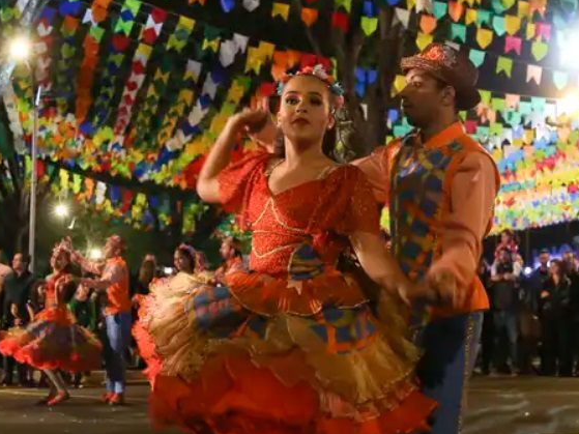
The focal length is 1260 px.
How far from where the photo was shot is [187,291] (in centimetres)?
457

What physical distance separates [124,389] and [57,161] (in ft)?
65.3

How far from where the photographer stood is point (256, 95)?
5416mm

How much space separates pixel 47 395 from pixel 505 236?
8974mm

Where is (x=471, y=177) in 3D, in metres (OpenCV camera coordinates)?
(0.69, -0.15, 4.74)

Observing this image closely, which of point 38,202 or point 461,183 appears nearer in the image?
point 461,183

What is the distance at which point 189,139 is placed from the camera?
3169 cm

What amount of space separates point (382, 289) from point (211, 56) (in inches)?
885

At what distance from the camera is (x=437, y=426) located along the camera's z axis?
15.8 ft

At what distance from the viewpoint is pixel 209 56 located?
2629 cm

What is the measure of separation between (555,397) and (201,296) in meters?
10.6

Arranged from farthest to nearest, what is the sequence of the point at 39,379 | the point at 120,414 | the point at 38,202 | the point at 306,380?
the point at 38,202, the point at 39,379, the point at 120,414, the point at 306,380

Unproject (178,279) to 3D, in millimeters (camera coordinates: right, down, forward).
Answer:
(-418, 235, 4742)

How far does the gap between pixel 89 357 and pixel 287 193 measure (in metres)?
9.91

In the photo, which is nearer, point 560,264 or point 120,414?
point 120,414

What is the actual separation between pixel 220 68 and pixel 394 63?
1250cm

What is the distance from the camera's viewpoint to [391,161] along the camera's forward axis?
5.06 m

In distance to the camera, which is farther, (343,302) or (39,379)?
(39,379)

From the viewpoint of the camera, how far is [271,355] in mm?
4264

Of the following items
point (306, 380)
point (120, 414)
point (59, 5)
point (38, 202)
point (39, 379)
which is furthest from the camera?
point (38, 202)

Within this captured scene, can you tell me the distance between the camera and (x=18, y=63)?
25008 millimetres

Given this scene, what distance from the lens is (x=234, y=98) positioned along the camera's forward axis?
2683cm

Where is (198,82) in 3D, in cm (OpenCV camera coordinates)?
(-228, -337, 3176)
